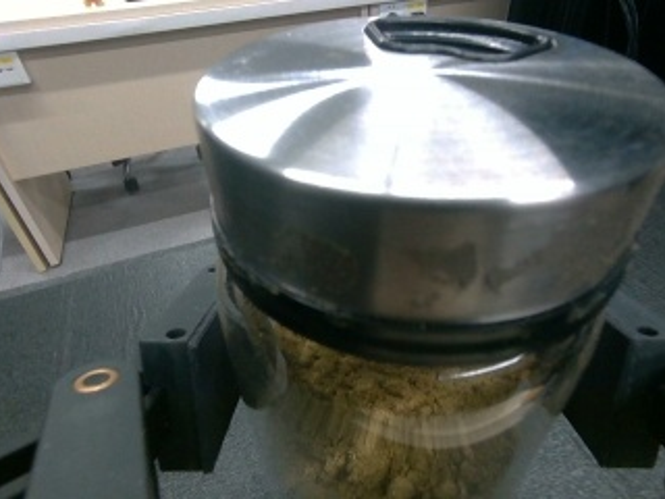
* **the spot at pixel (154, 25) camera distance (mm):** 1221
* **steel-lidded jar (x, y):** (433, 273)
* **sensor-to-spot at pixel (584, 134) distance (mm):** 53
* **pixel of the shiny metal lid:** (433, 136)
